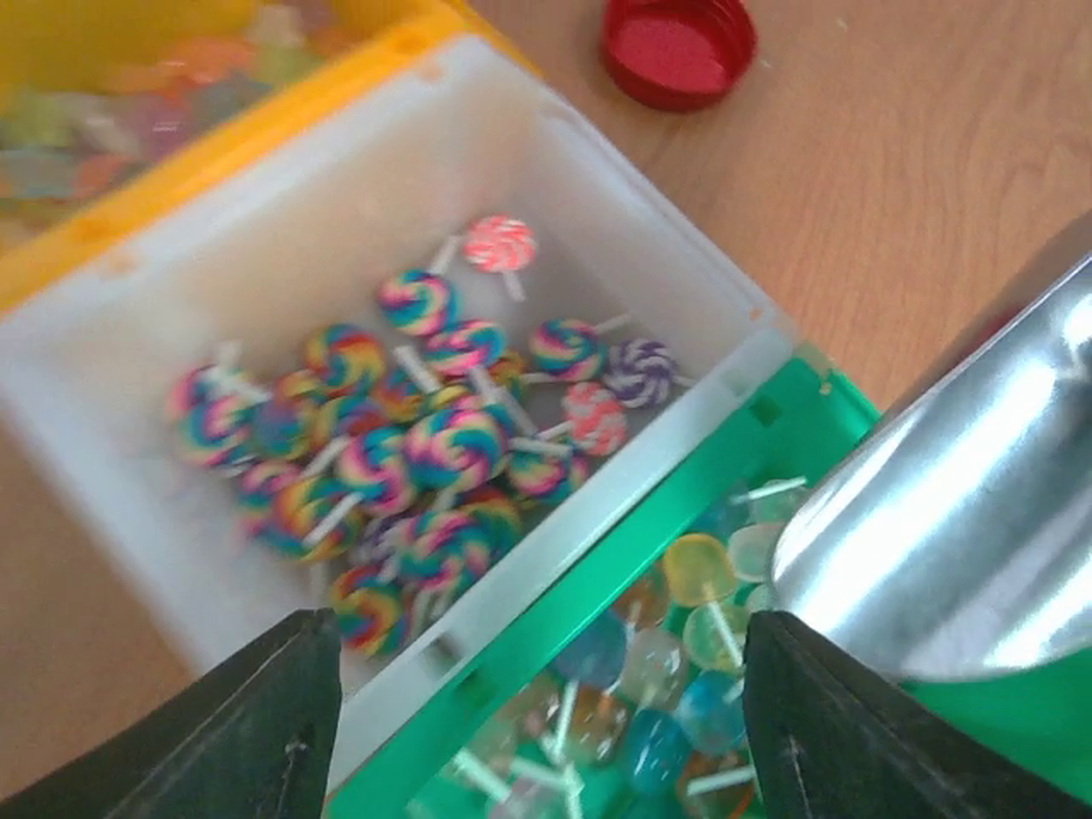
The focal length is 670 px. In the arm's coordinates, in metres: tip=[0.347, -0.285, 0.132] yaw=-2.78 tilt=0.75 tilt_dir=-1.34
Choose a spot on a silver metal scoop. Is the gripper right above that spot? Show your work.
Silver metal scoop: at (939, 555)
Where the gripper would land: (520, 645)
Error right in the image: about 0.081 m
Error up in the image: about 0.016 m
Image right, in the arm's axes = (cos(yaw), sin(yaw)) = (cos(-2.78), sin(-2.78)) = (-0.935, -0.354)
Image up, in the arm's axes = (-sin(yaw), cos(yaw)) = (0.354, -0.935)
Move = error right * image right + error up * image up = 0.081 * (-0.935, -0.354) + 0.016 * (0.354, -0.935) = (-0.070, -0.044) m
Goal = tip + move = (0.347, -0.285) + (-0.070, -0.044) = (0.277, -0.329) m
Length of the move = sqrt((-0.070)^2 + (-0.044)^2) = 0.083 m
Lined up (within 0.02 m)? 0.083 >= 0.02, so no
